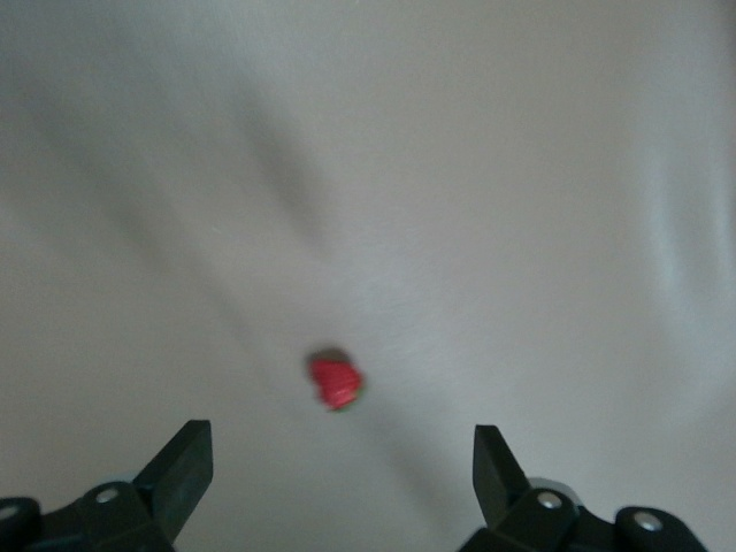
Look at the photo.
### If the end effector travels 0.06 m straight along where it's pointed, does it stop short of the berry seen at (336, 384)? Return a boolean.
True

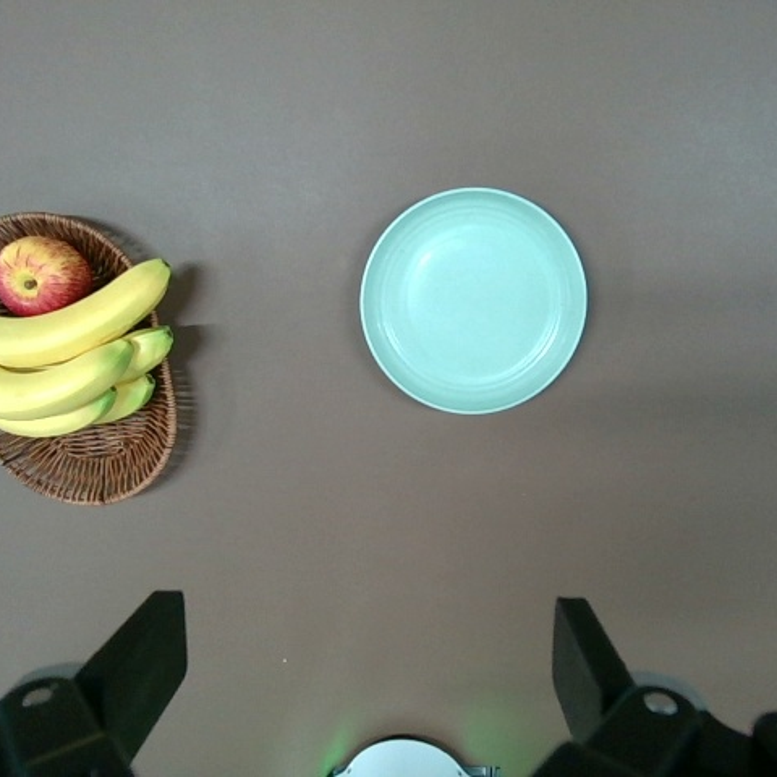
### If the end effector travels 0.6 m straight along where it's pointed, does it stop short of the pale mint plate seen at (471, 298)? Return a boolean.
False

